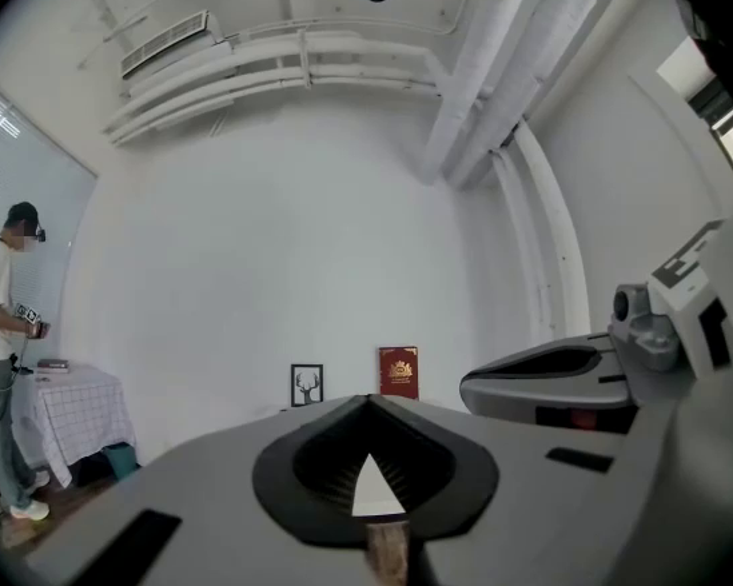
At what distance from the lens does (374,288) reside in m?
1.000

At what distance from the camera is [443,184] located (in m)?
1.152

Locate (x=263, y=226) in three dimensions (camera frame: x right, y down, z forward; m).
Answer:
(-0.577, -0.378, 1.024)

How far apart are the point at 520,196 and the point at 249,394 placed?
1.591m

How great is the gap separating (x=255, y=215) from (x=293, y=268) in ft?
1.391

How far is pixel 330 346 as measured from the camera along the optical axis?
934 millimetres

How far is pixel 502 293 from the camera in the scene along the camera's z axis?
3.417 ft

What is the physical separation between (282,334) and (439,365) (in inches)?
31.36

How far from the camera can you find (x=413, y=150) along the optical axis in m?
1.191

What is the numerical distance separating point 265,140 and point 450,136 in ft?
4.085

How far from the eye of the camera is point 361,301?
3.230 ft

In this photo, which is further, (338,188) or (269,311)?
(338,188)

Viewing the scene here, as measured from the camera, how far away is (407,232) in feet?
3.511

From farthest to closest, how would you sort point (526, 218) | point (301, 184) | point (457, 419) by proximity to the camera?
point (301, 184) > point (526, 218) > point (457, 419)

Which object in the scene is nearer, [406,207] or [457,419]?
[457,419]

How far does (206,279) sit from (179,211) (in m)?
0.617

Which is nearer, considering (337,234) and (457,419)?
(457,419)

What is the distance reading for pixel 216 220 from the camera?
1.012 m

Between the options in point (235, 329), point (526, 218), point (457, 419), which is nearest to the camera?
point (457, 419)

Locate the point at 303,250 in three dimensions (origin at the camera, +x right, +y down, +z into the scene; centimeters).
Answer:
(-32.8, -22.5, 101.2)

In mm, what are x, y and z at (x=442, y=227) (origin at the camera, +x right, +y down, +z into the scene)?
(439, -376, 1092)

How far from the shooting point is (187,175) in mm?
1067

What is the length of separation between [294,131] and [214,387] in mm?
1737
